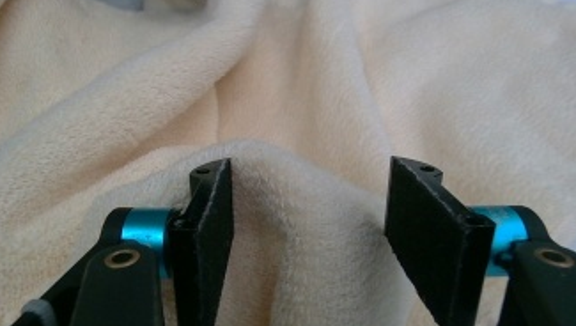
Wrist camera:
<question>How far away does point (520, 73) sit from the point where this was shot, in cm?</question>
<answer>about 21.3 cm</answer>
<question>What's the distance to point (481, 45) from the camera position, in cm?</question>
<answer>about 23.1 cm</answer>
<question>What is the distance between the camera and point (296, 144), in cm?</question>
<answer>about 19.1 cm</answer>
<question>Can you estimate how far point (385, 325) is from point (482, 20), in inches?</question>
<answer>about 8.7 in</answer>
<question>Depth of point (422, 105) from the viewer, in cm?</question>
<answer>about 20.2 cm</answer>
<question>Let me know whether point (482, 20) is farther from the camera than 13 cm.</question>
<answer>yep</answer>
